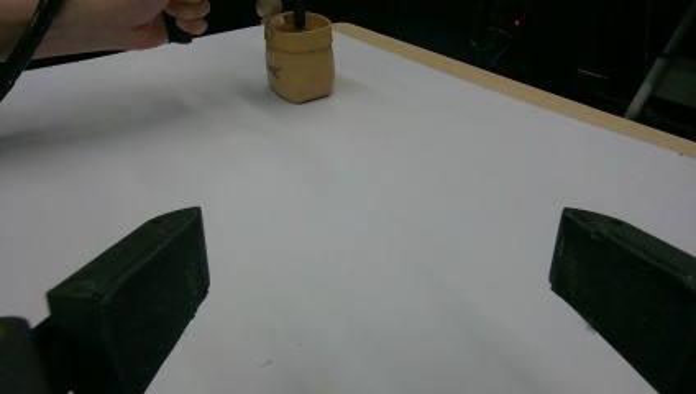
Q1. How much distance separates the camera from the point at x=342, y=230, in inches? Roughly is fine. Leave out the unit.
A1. 10

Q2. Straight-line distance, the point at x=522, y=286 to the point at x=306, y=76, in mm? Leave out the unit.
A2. 287

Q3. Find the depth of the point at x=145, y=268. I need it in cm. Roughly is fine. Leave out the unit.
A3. 7

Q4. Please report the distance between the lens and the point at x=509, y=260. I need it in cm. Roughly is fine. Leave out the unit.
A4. 23

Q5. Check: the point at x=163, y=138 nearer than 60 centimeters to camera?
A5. Yes

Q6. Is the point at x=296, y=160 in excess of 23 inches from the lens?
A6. No

